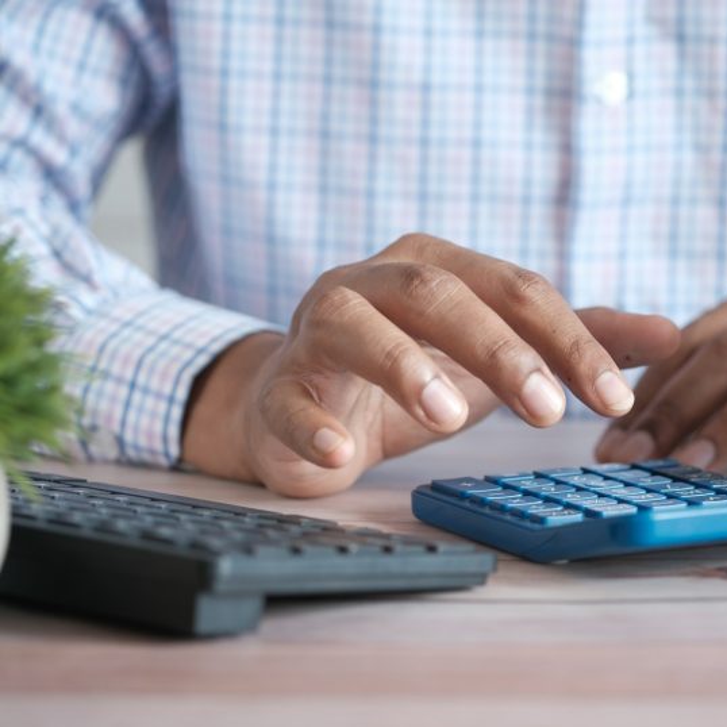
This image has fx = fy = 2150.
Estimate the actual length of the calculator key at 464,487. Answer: About 2.0 cm.
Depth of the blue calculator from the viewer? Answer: About 60.4 cm.
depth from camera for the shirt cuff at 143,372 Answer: About 82.2 cm.
